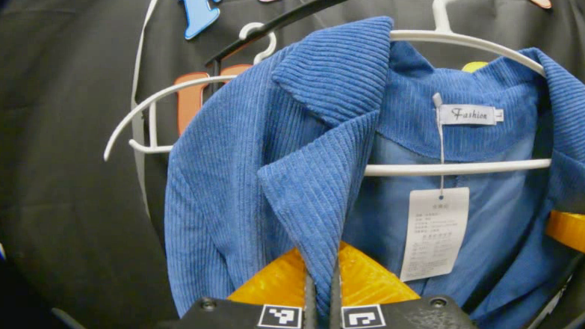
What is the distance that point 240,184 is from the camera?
123 mm

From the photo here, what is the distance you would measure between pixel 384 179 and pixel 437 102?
0.067m

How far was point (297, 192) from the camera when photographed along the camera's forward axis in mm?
104

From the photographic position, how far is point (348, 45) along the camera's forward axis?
10.5 cm

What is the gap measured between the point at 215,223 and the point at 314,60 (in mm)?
121

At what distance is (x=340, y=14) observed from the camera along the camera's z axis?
0.492 metres

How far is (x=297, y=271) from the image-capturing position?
0.341ft

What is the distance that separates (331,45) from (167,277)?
94.7cm

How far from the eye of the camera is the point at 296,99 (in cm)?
11.1

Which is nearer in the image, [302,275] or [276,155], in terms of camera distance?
[302,275]

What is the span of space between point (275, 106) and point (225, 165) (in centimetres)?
4.7

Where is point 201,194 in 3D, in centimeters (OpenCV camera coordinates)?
(-5.7, 2.2, 14.1)

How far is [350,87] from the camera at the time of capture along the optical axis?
0.341 ft

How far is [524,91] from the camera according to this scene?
10.0cm

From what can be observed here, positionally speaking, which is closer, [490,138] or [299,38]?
[490,138]

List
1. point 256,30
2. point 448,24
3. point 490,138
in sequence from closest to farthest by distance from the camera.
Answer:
point 448,24 → point 490,138 → point 256,30

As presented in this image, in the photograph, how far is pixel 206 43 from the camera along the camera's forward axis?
0.608 m

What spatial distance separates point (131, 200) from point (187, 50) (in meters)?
0.573

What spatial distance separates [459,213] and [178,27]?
909mm

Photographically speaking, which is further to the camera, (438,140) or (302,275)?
(438,140)

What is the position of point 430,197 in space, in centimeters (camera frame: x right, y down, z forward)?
(9.0, 2.8, 13.8)

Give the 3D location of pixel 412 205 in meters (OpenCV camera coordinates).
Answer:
(0.077, 0.032, 0.141)

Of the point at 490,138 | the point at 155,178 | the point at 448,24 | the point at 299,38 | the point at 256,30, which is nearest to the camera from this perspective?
the point at 448,24
